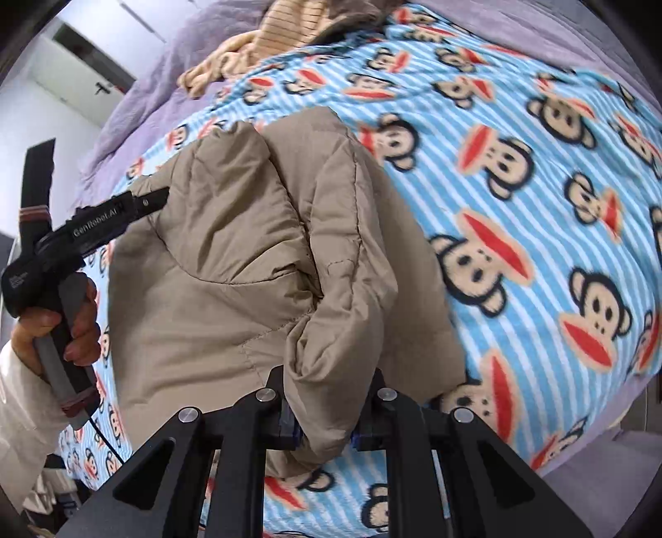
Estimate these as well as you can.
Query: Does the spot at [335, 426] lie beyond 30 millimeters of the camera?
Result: yes
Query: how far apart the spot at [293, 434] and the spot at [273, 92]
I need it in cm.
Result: ~43.5 centimeters
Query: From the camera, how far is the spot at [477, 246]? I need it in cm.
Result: ~16.5 centimeters
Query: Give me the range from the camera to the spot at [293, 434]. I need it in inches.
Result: ~2.5 inches
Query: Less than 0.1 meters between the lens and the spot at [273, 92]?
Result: no
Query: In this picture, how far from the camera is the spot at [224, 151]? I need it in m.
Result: ~0.149 meters
